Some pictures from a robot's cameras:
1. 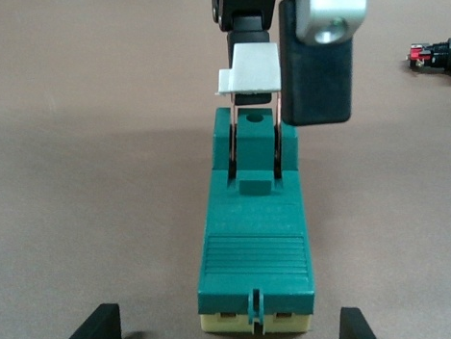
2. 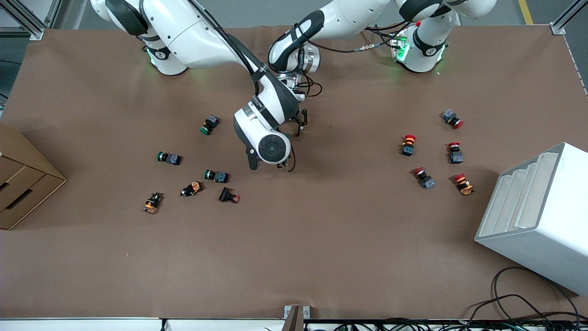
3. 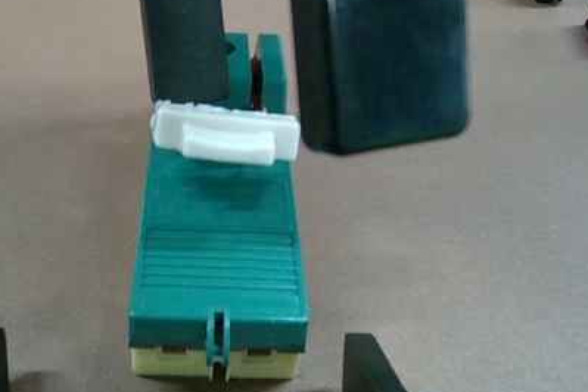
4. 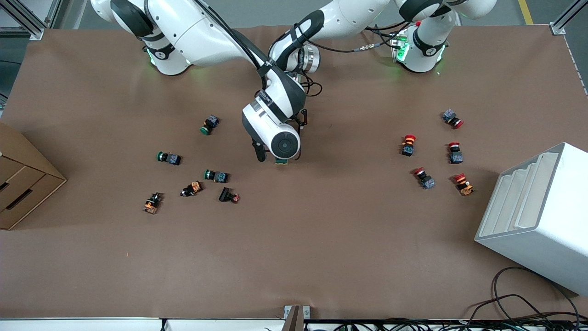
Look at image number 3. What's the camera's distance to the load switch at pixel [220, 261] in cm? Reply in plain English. From the lens, the load switch at pixel [220, 261] is about 14.7cm away.
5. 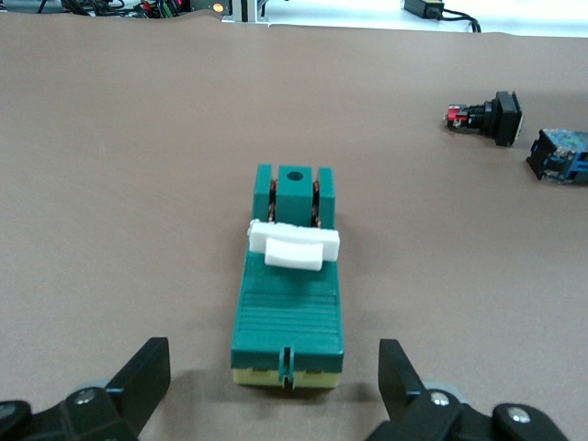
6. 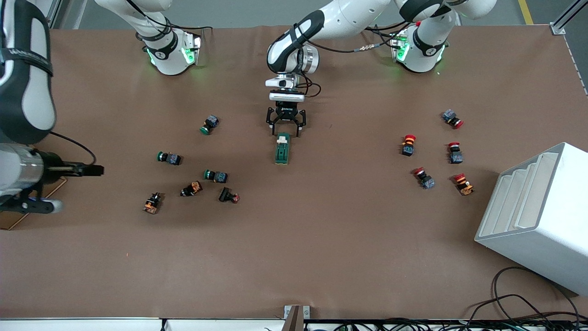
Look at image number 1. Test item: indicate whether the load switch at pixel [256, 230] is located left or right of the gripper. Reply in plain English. Relative to the end effector, the load switch at pixel [256, 230] falls on the right.
